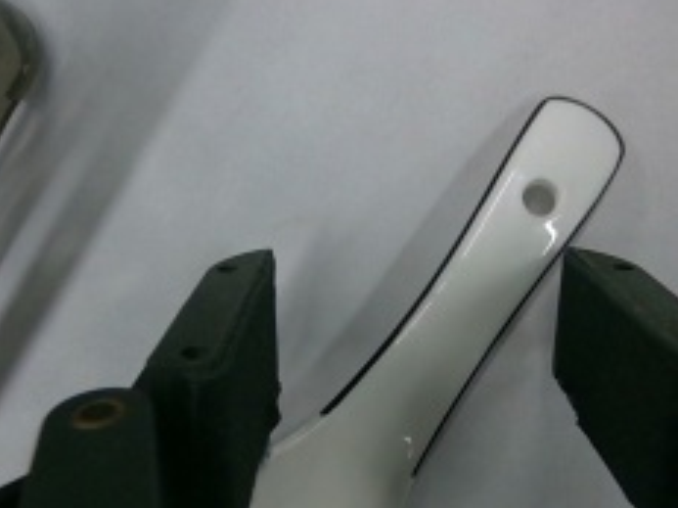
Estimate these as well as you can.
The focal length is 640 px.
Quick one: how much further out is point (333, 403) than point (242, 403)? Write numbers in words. Four centimetres.
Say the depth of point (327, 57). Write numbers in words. Twelve centimetres.
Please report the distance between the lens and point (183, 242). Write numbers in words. Twelve centimetres.
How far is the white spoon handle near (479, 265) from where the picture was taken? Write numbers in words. Eleven centimetres.
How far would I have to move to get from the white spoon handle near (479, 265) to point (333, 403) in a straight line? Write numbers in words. Three centimetres.
